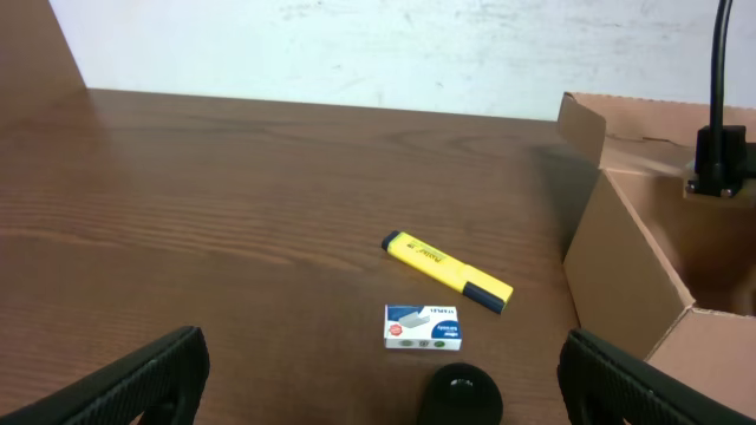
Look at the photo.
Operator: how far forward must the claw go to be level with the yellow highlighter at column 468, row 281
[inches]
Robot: 7.1 in
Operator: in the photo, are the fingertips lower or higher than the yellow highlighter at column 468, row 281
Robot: lower
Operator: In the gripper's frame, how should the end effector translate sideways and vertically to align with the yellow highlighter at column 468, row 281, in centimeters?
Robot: 7.0 cm to the right, 11.1 cm down
